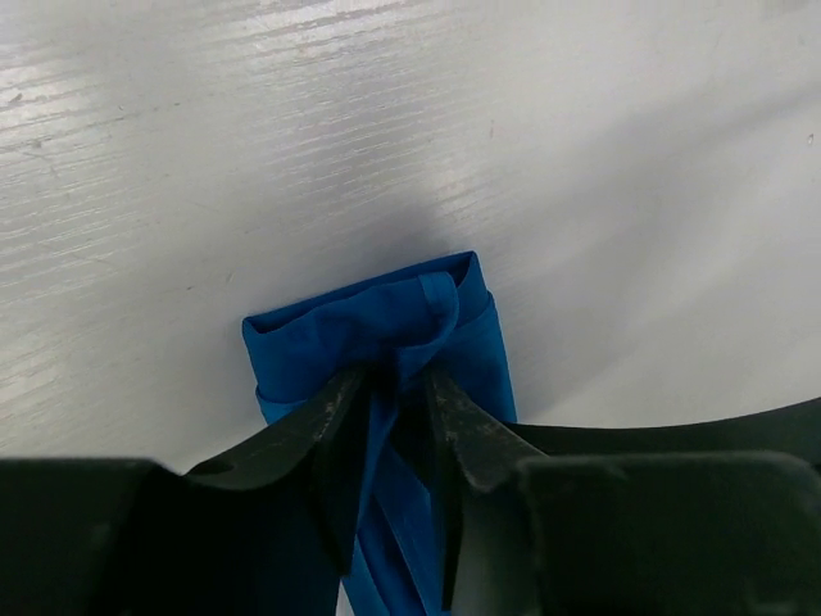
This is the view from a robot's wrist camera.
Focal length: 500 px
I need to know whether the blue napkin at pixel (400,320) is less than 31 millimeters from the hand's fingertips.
yes
